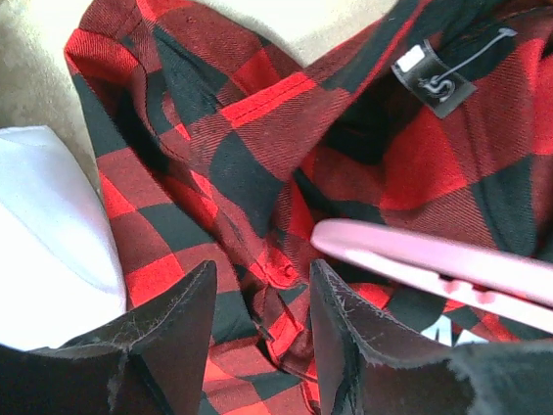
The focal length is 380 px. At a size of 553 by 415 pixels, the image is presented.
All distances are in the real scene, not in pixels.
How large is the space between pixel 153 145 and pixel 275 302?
0.412ft

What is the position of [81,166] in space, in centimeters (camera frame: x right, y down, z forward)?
(-12.6, -2.6, 24.7)

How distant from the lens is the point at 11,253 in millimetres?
190

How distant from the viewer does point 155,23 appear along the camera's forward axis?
6.63 inches

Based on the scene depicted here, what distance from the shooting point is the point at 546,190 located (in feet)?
0.429

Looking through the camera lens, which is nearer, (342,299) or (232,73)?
(342,299)

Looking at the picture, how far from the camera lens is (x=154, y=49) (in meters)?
0.196

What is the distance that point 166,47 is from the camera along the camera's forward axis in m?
0.171

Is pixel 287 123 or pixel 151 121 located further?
pixel 151 121

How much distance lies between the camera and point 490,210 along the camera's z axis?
138mm

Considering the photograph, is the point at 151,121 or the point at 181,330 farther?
the point at 151,121

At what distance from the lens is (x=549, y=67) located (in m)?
0.126

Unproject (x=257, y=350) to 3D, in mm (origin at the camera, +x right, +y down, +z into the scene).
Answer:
(-12, 95, 254)

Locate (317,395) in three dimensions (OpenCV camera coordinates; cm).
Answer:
(3.1, 14.1, 28.4)

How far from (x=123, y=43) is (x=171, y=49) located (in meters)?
0.045

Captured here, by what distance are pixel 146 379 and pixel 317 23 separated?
0.185 metres

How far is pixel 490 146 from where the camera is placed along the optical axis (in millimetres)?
136

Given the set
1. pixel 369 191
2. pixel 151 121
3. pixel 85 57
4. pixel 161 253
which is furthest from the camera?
pixel 161 253

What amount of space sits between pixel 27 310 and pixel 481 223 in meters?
0.241

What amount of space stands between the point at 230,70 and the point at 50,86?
0.122m

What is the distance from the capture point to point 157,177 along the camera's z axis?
0.239m

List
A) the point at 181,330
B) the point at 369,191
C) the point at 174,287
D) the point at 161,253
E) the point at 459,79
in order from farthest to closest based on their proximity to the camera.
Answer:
1. the point at 161,253
2. the point at 369,191
3. the point at 459,79
4. the point at 174,287
5. the point at 181,330

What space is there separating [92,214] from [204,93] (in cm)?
11.5
